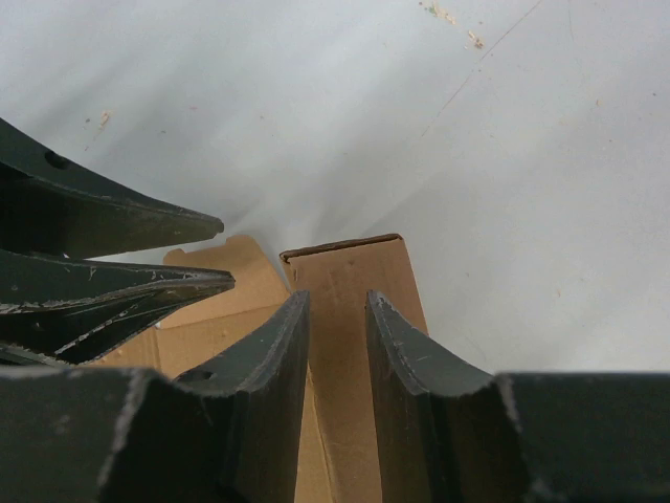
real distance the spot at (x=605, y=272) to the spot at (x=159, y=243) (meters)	0.258
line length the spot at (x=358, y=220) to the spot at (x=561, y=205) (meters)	0.130
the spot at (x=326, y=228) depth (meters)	0.265
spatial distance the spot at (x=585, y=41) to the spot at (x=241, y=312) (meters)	0.302
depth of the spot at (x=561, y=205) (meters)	0.259
